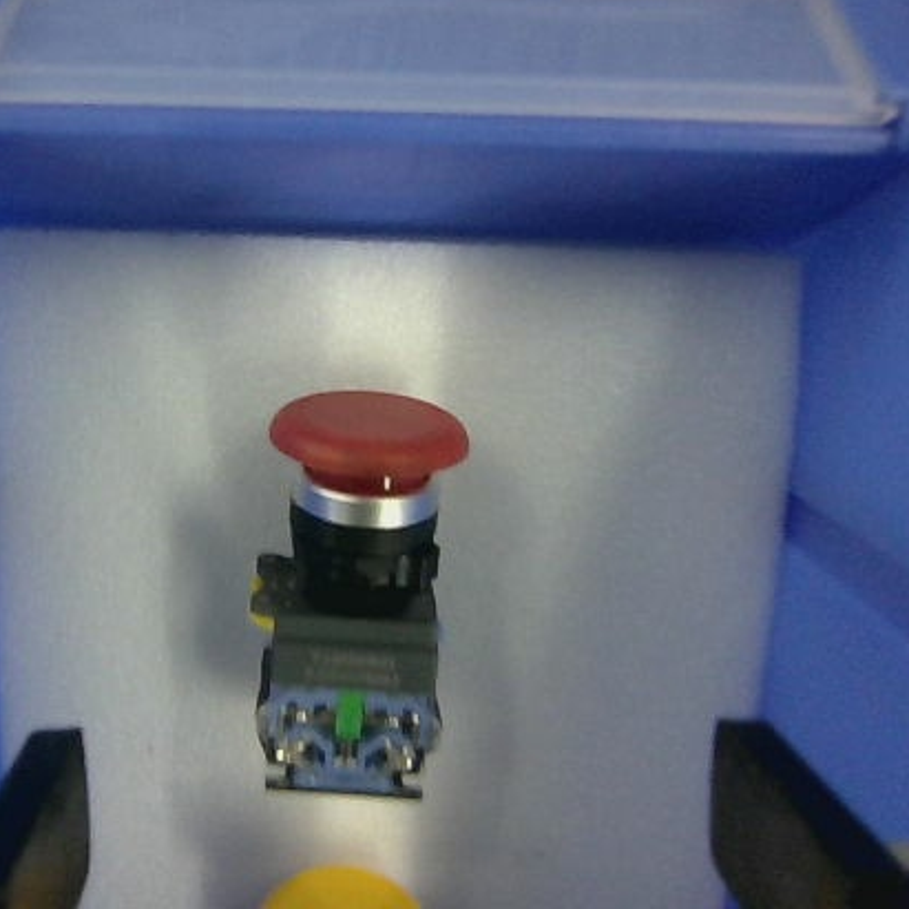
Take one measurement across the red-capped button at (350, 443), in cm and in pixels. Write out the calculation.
Real size ≈ 3.7 cm
Edges: (275, 443), (467, 443)
Apparent size = 467 − 275 = 192 px
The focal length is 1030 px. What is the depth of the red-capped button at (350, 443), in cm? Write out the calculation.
Distance from the camera = focal length × real size ÷ apparent size = 1030 × 3.7 ÷ 192 = 19.8 cm
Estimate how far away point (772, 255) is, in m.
0.216
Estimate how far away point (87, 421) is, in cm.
22.2
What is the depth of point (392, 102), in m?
0.171
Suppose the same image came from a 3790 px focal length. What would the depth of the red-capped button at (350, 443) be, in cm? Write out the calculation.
Distance from the camera = focal length × real size ÷ apparent size = 3790 × 3.7 ÷ 192 = 73.0 cm
